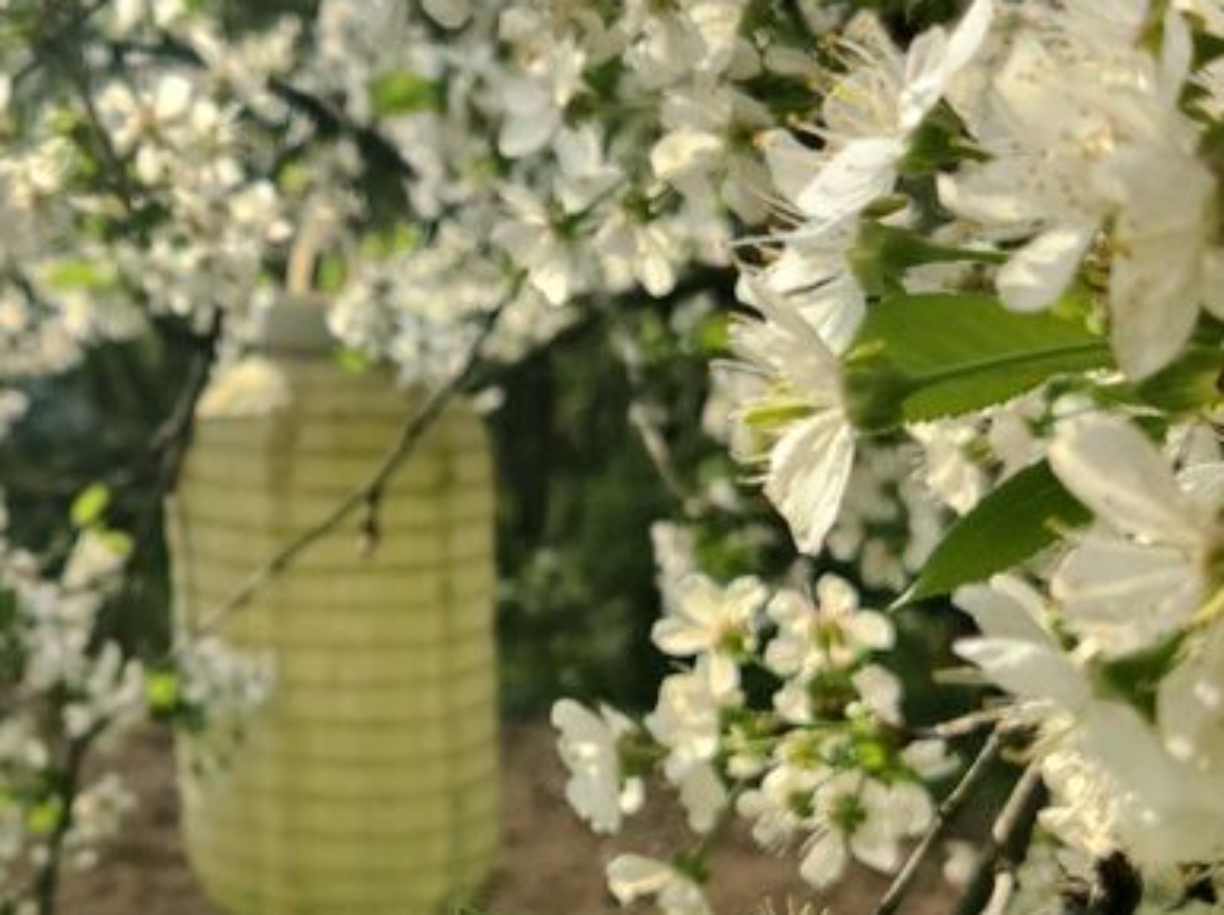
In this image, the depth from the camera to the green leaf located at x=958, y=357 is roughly 292 mm.
